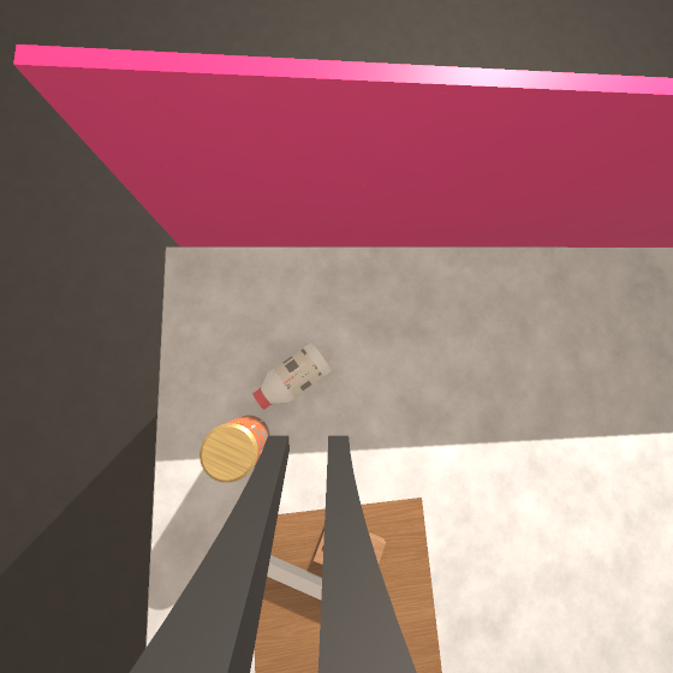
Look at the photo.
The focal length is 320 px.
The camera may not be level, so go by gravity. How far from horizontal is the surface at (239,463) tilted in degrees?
0

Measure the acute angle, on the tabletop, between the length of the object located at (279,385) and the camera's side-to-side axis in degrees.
36

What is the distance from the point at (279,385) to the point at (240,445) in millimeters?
104

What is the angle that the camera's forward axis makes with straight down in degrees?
10

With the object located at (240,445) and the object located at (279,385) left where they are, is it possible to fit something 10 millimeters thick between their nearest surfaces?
yes

